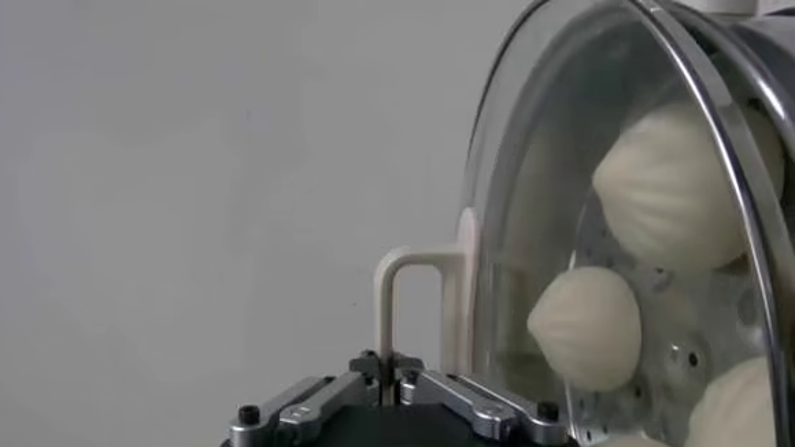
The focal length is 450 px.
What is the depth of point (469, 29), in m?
0.522
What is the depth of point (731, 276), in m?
0.202
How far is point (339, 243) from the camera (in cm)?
55.8
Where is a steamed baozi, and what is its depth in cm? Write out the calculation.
Position in the image: (583, 321)
Edges: (560, 276), (623, 384)
Apparent span = √((623 − 560)² + (384 − 276)²) = 125 px
Physical span ≈ 7.4 cm
Depth = focal length × physical span ÷ apparent span = 450 × 7.4 ÷ 125 = 26.6 cm
